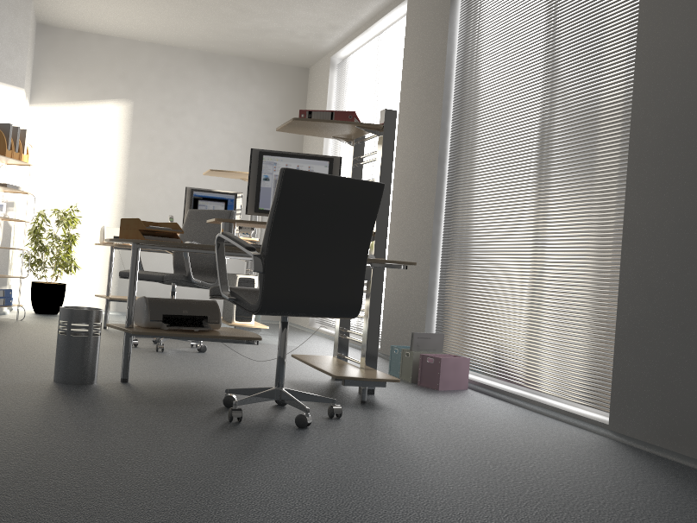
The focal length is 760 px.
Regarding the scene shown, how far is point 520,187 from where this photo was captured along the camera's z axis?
4.57m

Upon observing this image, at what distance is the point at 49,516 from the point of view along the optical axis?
1853mm

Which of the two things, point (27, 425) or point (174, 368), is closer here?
point (27, 425)

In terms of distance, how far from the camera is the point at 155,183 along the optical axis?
832 cm

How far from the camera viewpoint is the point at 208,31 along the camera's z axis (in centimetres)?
774

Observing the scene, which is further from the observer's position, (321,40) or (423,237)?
(321,40)

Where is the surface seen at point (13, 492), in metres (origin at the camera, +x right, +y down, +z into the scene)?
(-0.89, 0.61, 2.01)

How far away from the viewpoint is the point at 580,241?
399 cm

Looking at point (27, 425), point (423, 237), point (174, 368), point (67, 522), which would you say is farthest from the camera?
point (423, 237)

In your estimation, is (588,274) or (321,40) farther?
(321,40)

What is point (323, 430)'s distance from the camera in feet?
10.3

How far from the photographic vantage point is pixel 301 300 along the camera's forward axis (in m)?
3.15

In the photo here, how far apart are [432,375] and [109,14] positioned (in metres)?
5.05

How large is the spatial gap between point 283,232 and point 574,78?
2.03 meters

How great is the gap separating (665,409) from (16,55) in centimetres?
627

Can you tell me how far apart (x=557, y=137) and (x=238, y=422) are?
2.38 m

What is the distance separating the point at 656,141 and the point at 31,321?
5.34 metres

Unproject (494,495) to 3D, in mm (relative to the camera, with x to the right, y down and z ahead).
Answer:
(453, 727, 2401)

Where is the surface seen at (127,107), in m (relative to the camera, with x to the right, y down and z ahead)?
(-2.40, -1.67, 8.20)

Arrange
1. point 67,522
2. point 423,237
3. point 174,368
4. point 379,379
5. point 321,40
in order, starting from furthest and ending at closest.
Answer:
point 321,40 > point 423,237 > point 174,368 > point 379,379 > point 67,522

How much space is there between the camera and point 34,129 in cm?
789

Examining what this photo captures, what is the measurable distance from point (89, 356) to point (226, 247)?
884mm

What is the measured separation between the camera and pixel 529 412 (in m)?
4.07
